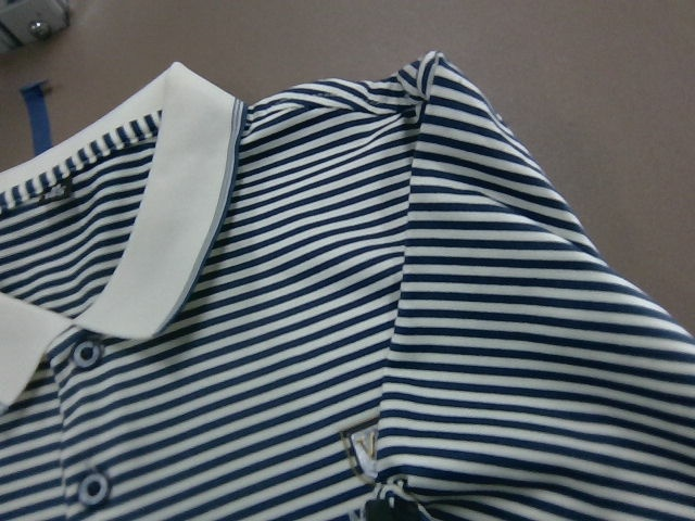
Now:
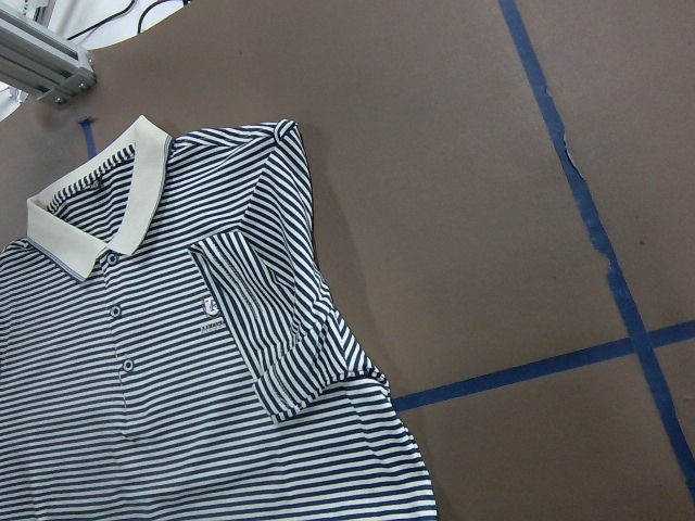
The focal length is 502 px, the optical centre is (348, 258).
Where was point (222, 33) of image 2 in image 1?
out of view
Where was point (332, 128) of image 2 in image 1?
[604, 75]
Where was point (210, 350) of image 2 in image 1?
out of view
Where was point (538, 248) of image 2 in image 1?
out of view
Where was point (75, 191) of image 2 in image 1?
[2, 210]
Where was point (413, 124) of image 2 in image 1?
out of view
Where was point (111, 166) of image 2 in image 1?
[98, 156]
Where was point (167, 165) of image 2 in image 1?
[239, 149]
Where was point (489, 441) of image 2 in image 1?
out of view
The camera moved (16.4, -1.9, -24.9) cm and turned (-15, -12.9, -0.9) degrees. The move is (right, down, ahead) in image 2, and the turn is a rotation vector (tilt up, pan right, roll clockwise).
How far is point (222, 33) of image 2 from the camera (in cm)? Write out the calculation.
In image 1: out of view, so can't triangulate
Depth by eye ~ 45.8 cm
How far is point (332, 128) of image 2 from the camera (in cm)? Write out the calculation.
In image 1: (604, 75)
Lens distortion: small
With the camera's turn undone = (604, 75) rotated by (15, 12.9, 0.9) degrees = (836, -141)
Parallax in x = 836 - 332 = 504 px
Pixels from centre = 836 - 348 = 488 px
Depth = (focal length * move right - pixels from centre * move ahead) / parallax = (502 * 16.4 - 488 * (-24.9)) / 504 = (8232.8 - (-12151.2)) / 504 = 20384 / 504 = 40.4 cm
